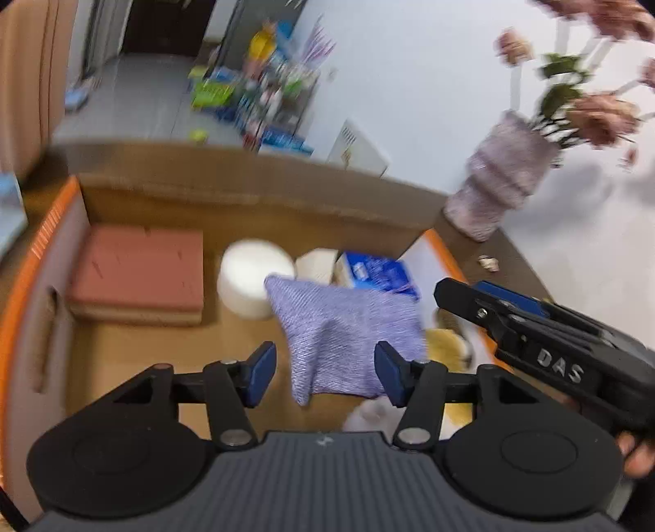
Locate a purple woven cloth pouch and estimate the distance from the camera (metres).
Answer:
(348, 332), 0.210 metres

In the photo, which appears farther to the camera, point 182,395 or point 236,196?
point 236,196

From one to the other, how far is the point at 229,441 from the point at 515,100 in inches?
35.70

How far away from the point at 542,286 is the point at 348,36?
1.563 meters

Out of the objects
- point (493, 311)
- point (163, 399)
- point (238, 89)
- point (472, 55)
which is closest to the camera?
point (163, 399)

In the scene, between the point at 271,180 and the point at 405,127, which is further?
the point at 405,127

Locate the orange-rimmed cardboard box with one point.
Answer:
(45, 229)

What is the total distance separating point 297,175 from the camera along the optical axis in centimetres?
41.2

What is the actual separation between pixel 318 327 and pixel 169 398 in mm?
130

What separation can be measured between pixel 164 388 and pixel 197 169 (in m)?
0.324

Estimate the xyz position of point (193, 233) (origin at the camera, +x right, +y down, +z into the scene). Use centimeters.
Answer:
(-10.4, -3.1, 22.3)

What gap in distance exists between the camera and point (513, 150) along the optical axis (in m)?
0.402

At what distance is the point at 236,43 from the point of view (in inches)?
79.29

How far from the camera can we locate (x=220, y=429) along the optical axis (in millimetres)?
62

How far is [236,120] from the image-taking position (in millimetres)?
2086

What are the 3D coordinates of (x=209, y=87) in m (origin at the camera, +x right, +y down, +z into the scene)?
(-0.956, -1.514, 2.031)

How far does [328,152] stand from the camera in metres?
1.448

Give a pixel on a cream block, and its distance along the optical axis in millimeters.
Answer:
[315, 266], 250 millimeters

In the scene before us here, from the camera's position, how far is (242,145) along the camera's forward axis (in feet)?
6.363

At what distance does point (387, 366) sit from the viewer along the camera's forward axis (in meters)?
0.118

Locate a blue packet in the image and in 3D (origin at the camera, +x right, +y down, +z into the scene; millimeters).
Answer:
[377, 274], at (48, 2, 288)
